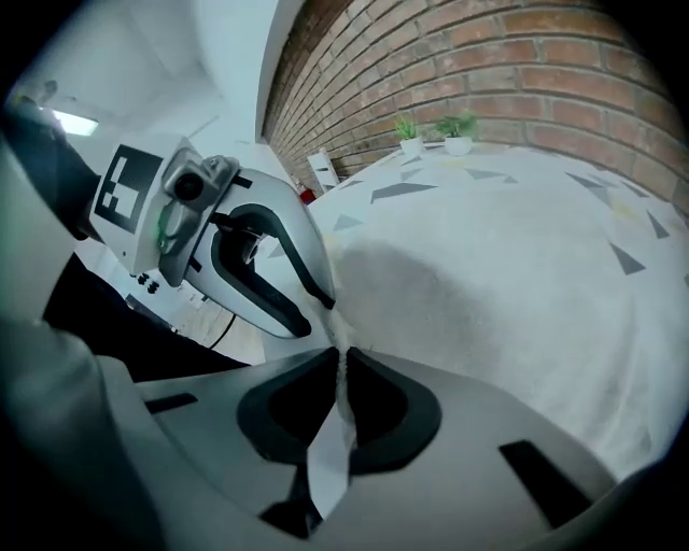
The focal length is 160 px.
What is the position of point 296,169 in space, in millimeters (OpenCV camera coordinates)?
(-570, -1178, 1640)

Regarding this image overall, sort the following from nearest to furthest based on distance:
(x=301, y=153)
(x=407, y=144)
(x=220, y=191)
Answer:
(x=220, y=191) < (x=407, y=144) < (x=301, y=153)

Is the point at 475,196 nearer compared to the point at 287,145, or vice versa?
the point at 475,196

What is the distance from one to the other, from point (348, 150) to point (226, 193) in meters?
0.876

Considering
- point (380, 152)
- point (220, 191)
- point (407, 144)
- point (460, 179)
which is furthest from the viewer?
point (380, 152)

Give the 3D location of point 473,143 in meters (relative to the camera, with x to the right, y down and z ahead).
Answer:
(0.328, -0.334, 0.289)

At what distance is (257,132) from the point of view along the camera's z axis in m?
1.469

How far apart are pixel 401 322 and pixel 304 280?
2.94 inches

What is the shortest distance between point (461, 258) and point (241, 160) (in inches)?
110.13

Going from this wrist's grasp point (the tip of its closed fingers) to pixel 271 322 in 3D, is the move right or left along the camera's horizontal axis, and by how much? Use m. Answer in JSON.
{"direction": "left", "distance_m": 0.041}

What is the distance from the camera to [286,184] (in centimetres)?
9.5

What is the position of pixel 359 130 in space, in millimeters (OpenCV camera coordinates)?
(55, -618, 577)

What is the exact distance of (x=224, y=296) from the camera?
0.094m

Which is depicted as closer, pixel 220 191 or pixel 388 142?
pixel 220 191

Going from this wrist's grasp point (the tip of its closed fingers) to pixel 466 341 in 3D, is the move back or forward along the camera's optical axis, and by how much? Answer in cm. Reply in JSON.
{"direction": "back", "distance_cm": 2.2}

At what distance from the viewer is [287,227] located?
0.310 feet

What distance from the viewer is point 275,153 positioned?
1885mm

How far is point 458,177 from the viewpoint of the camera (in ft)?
0.709

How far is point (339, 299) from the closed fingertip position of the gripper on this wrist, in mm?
57

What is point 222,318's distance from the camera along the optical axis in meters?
1.818

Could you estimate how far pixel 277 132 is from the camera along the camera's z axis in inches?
51.01

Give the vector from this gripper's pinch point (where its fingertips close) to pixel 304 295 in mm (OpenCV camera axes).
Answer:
(-42, -26, 77)

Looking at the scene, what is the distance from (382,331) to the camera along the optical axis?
0.124m

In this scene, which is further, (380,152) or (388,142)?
(380,152)

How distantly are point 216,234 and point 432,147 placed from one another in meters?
0.546

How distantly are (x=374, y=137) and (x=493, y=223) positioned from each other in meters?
0.651
